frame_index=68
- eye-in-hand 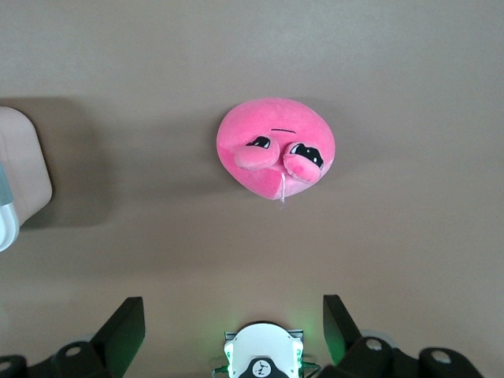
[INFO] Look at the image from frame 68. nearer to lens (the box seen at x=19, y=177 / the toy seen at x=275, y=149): the toy
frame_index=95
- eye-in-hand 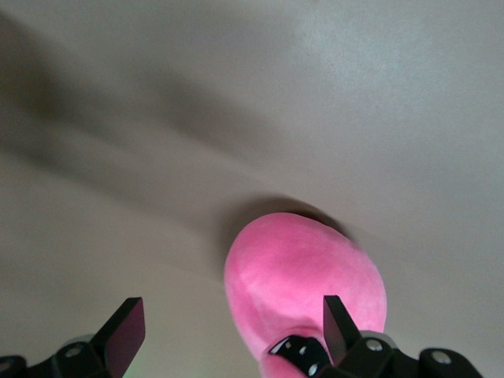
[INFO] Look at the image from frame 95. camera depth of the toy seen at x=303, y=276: 10.2 in
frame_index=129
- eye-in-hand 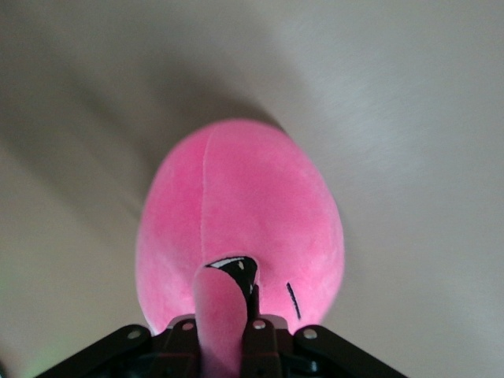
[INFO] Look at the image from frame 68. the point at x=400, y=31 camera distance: 19.0 in
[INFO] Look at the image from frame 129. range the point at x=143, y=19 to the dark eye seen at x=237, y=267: 8.9 in
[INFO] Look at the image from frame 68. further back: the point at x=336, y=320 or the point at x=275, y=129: the point at x=275, y=129
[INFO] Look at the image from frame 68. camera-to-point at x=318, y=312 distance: 27.2 in
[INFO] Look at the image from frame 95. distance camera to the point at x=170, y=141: 12.3 in
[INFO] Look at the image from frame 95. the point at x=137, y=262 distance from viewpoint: 15.5 in
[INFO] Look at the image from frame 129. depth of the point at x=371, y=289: 12.6 in
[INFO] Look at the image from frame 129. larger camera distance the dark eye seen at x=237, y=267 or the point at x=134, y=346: the dark eye seen at x=237, y=267
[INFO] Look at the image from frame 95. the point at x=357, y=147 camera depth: 12.0 in
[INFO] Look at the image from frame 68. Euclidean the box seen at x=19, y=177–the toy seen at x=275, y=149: 15.8 in
